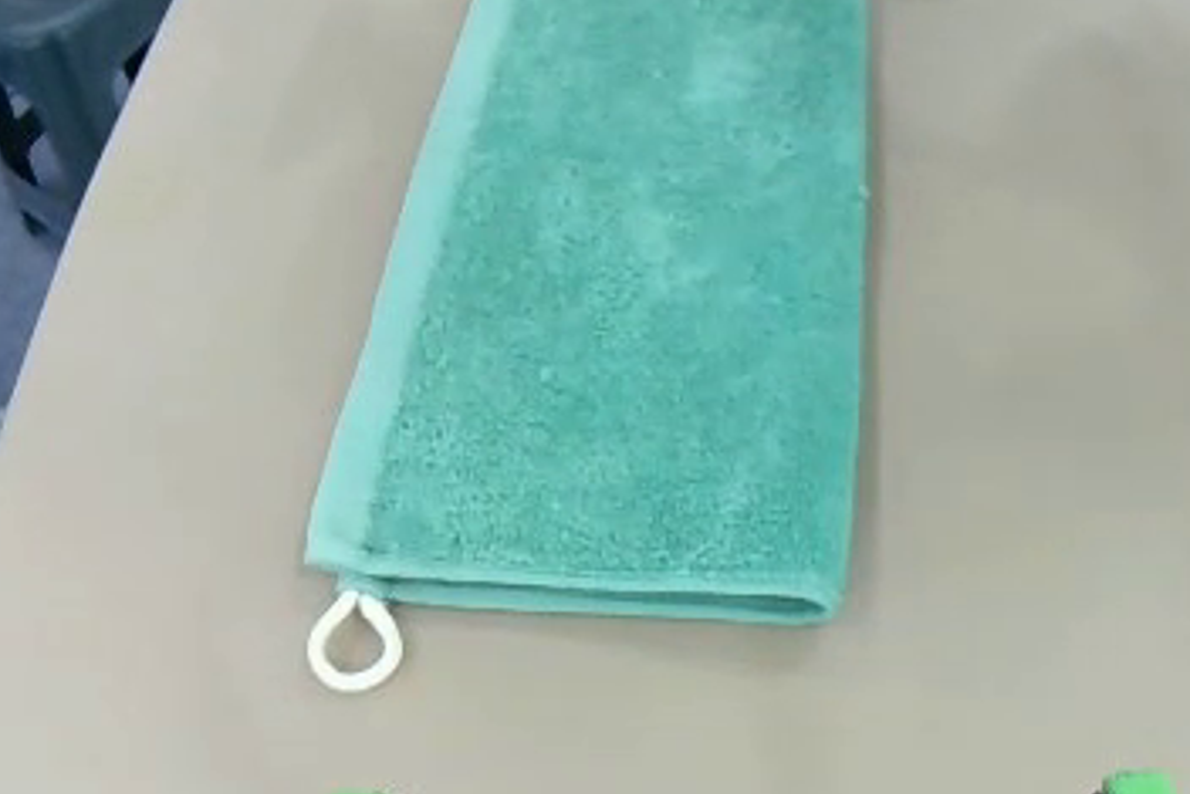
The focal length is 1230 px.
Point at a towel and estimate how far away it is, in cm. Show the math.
Pixel: (633, 268)
Opposite edges: (396, 237), (862, 258)
Size in the image = sqrt((862 - 396)**2 + (258 - 237)**2) = 466 px
Actual size ~ 17.2 cm
Distance = focal length * actual size / size in the image = 1230 * 17.2 / 466 = 45.4 cm
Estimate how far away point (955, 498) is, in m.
0.404
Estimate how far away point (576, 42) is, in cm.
48.9
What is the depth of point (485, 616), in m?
0.377
